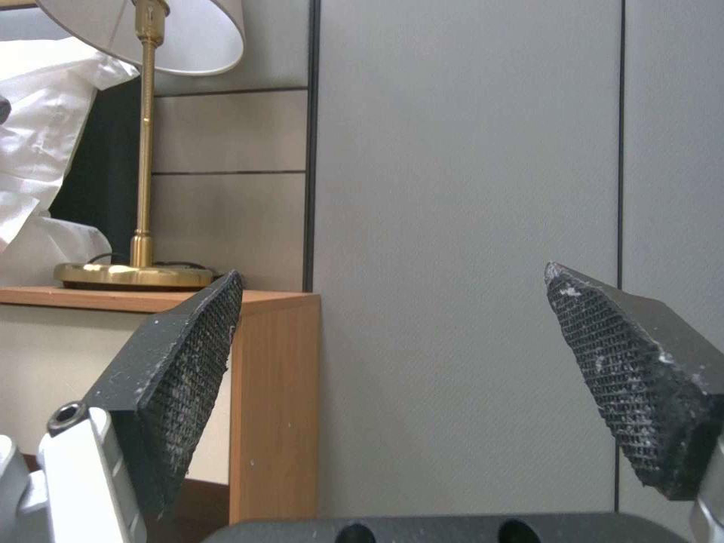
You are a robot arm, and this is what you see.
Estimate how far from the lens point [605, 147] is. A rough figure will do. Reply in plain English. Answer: About 61 cm.
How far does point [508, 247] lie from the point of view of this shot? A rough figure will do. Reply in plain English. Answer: Point [508, 247] sits about 67 cm away.
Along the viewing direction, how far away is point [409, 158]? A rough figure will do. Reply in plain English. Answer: 68 cm from the camera.
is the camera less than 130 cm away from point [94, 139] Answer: yes
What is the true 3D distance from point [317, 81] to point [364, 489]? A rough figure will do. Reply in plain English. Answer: It comes to 62 cm.
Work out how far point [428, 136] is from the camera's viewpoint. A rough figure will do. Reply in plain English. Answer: Maybe 66 cm.
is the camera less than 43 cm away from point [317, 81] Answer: no
